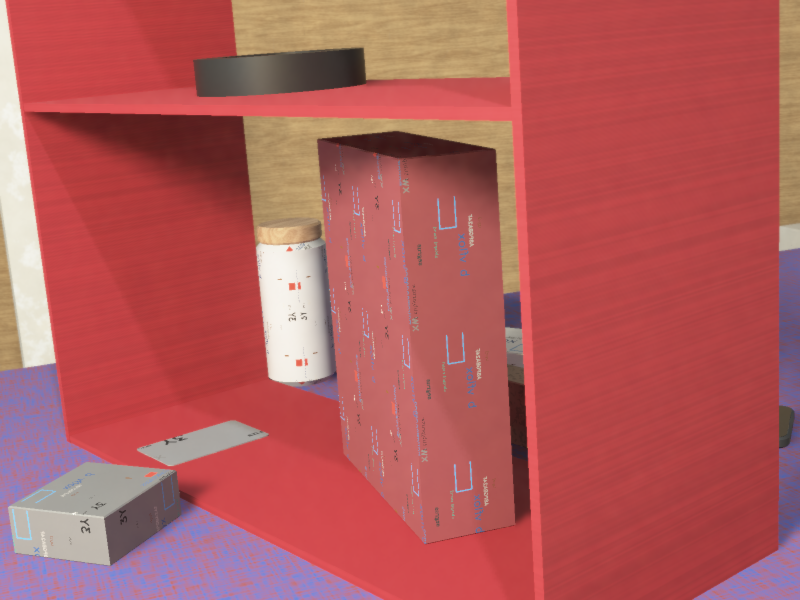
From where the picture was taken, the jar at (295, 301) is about 1.026m away.
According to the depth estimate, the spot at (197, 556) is 0.718m from the camera.
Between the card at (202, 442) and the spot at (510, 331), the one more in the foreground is the card at (202, 442).
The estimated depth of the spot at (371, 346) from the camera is 0.748m.
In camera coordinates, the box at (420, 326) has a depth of 0.670m.
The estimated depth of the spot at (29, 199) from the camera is 2.150m.
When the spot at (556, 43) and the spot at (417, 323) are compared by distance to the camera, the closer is the spot at (556, 43).
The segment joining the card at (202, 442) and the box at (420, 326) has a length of 0.296m.
